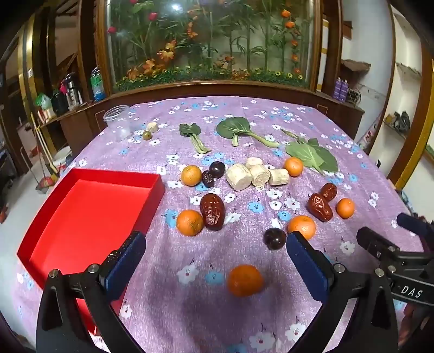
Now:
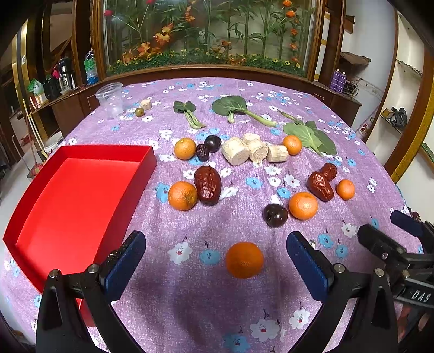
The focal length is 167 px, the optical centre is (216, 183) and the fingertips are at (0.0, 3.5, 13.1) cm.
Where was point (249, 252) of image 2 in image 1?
[249, 273]
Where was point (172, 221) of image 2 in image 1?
[180, 245]
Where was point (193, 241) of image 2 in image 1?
[199, 264]
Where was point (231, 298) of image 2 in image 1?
[233, 314]
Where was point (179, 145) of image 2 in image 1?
[185, 173]
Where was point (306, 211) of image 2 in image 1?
[305, 233]
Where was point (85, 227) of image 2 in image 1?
[100, 250]
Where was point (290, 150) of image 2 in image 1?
[291, 172]
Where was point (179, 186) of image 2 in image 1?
[186, 215]
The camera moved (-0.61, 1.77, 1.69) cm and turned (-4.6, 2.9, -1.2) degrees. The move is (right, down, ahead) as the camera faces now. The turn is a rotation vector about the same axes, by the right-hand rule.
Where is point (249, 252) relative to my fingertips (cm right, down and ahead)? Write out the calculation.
In image 1: (249, 273)
Lens distortion: too large to triangulate
Depth by eye ≈ 13.3 cm
Right of the camera ≈ 2.8 cm
Down from the camera ≈ 5.9 cm
Offset = (right, down, depth) − fingertips = (2.8, 5.9, 13.3) − (0.0, 3.5, 13.1) = (2.8, 2.4, 0.2) cm
Would closing now pinch that exact spot? no
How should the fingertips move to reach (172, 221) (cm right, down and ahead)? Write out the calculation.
In image 1: (180, 245)
Lens distortion: small
Without the rotation = (180, 245) rotated by (4.6, -2.9, 1.2) degrees = (171, 230)
Parallax in y = 230 − 221 = 9 px, too small to triangulate
Depth by eye ≈ 17.5 cm
Right of the camera ≈ -4.8 cm
Down from the camera ≈ 4.2 cm
Offset = (right, down, depth) − fingertips = (-4.8, 4.2, 17.5) − (0.0, 3.5, 13.1) = (-4.8, 0.7, 4.4) cm
Would closing now pinch that exact spot? no
